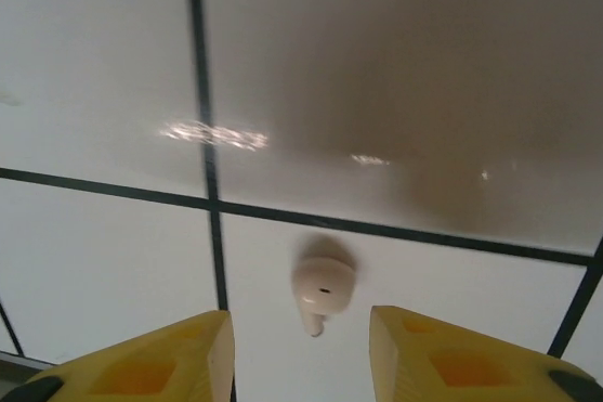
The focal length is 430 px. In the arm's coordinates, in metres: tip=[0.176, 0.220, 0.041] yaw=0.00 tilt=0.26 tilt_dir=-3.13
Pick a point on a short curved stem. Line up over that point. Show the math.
Short curved stem: at (314, 324)
Spot straight below the gripper: (327, 248)
Offset right in the picture ≈ -0.003 m
Offset up in the picture ≈ -0.027 m
Picture right, in the arm's axes = (cos(yaw), sin(yaw)) = (cos(0.00), sin(0.00)) = (1.000, 0.000)
Picture up, in the arm's axes = (-sin(yaw), cos(yaw)) = (0.000, 1.000)
Move = offset right · picture right + offset up · picture up = -0.003 · (1.000, 0.000) + (-0.027) · (0.000, 1.000) = (-0.003, -0.027) m
Target = tip + move = (0.176, 0.220) + (-0.003, -0.027) = (0.173, 0.193) m
Distance to move = √((-0.003)² + (-0.027)²) = 0.027 m
Lined up already (within 0.02 m)? 0.027 ≥ 0.02, so no
